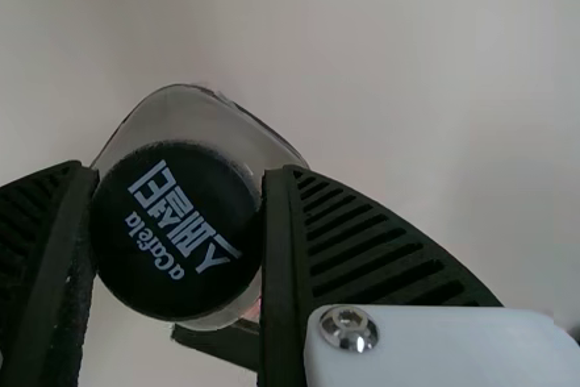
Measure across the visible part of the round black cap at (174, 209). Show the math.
Real size ≈ 4.1 cm
Edges: (171, 142), (179, 319)
Size in the image = √((179 − 171)² + (319 − 142)²) = 177 px
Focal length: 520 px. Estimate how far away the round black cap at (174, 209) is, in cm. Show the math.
Distance = focal length × real size / size in the image = 520 × 4.1 / 177 = 12.0 cm
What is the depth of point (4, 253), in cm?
9.1
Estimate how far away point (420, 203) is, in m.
0.270
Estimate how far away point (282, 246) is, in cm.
9.6
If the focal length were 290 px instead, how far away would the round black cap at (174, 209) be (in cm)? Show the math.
Distance = focal length × real size / size in the image = 290 × 4.1 / 177 = 6.7 cm
